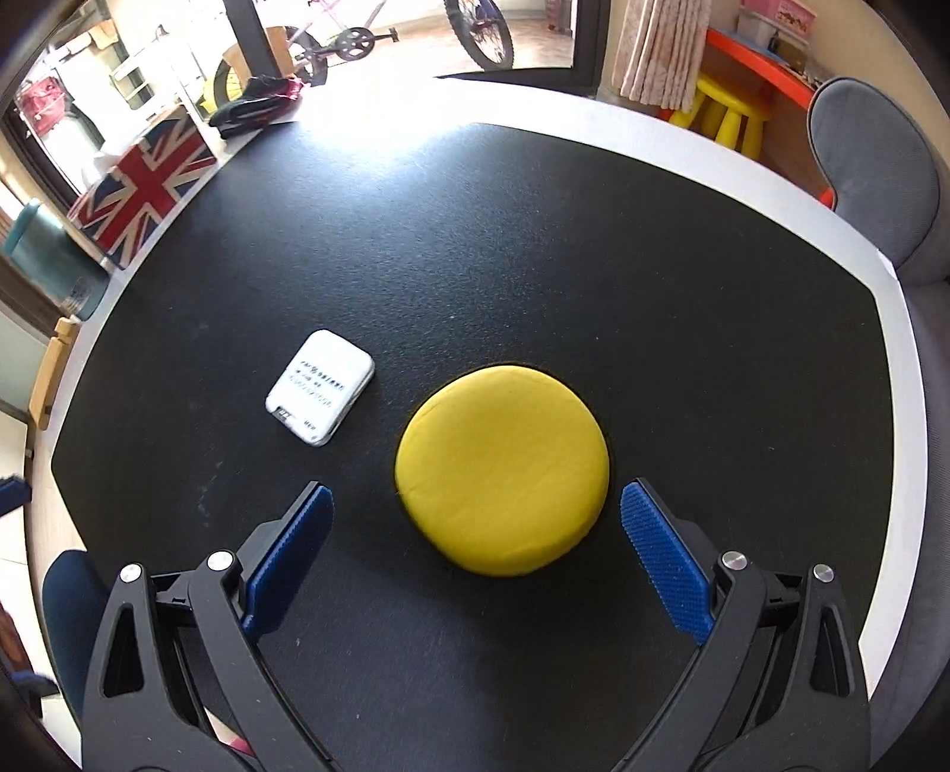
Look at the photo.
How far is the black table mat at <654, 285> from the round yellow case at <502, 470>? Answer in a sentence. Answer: The real-world distance between the black table mat at <654, 285> and the round yellow case at <502, 470> is approximately 12.7 centimetres.
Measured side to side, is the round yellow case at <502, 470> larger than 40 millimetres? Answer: yes
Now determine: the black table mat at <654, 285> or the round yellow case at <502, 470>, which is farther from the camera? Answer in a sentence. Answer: Of the two, the black table mat at <654, 285> and the round yellow case at <502, 470>, the farther is the black table mat.
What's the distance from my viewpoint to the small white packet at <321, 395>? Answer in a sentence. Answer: The small white packet at <321, 395> has a depth from the camera of 15.0 centimetres.
